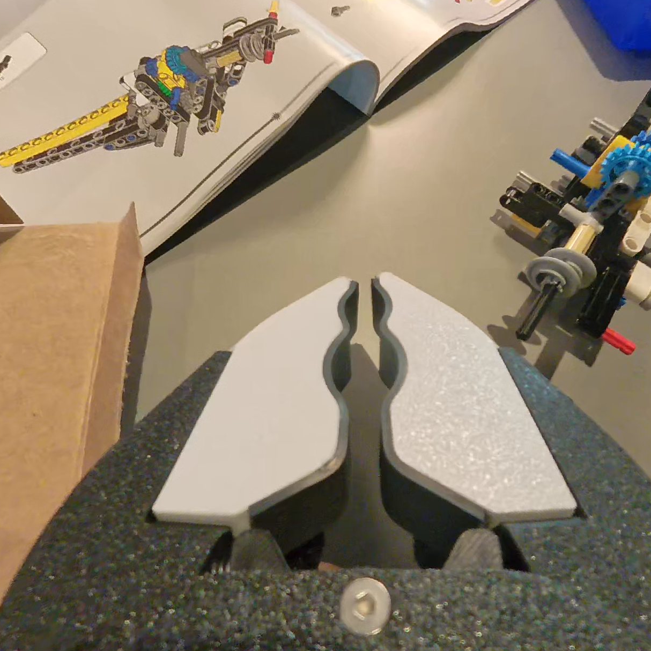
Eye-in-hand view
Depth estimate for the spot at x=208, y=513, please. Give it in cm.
~6.7 cm

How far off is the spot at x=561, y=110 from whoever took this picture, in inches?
~9.1 in

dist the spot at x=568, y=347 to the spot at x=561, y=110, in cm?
~15.1 cm

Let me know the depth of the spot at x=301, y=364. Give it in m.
~0.093 m

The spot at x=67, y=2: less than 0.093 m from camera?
nope

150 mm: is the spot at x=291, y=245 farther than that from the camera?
yep

